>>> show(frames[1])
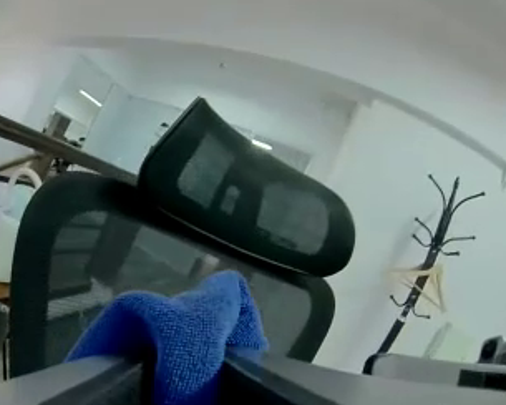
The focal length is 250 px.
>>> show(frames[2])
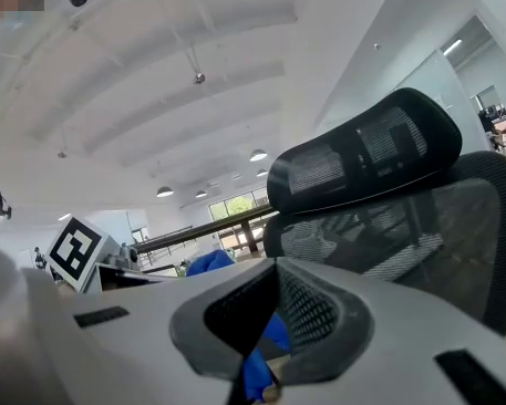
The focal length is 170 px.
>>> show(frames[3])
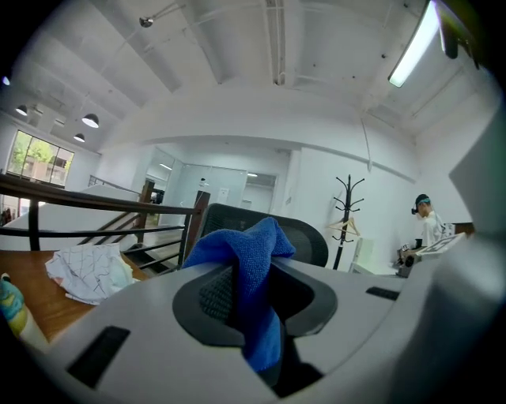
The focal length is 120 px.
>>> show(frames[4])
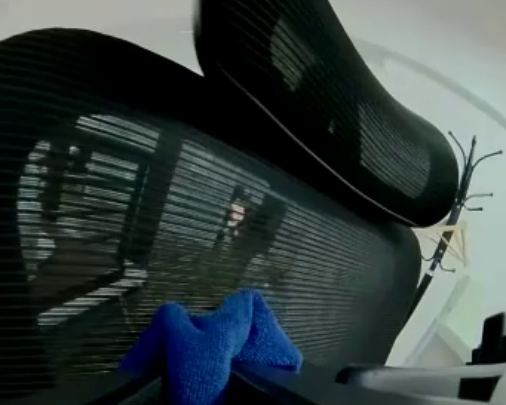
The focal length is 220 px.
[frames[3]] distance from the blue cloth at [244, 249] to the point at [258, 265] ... 16 millimetres
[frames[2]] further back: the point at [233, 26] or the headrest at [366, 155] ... The point at [233, 26]
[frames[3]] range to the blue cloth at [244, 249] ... 86 millimetres
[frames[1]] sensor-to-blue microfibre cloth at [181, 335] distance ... 74 millimetres
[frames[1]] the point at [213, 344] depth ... 78 millimetres
